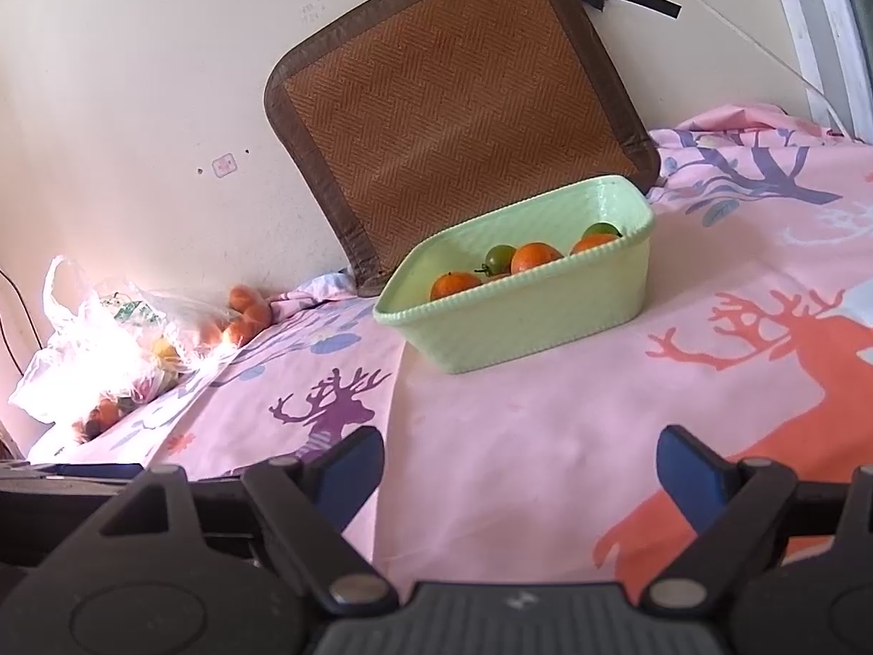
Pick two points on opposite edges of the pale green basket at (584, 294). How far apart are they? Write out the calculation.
Actual size: about 14.5 cm
Edge pixels: (385, 324), (650, 236)
Size in pixels = sqrt((650 - 385)^2 + (324 - 236)^2) = 279 px
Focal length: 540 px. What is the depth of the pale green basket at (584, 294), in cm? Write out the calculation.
Depth = focal length * actual size / size in pixels = 540 * 14.5 / 279 = 28.1 cm
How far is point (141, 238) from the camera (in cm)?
61.8
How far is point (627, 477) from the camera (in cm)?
19.7
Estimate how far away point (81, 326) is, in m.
0.494
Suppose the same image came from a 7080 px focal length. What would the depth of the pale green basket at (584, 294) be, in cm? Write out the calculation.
Depth = focal length * actual size / size in pixels = 7080 * 14.5 / 279 = 368.0 cm
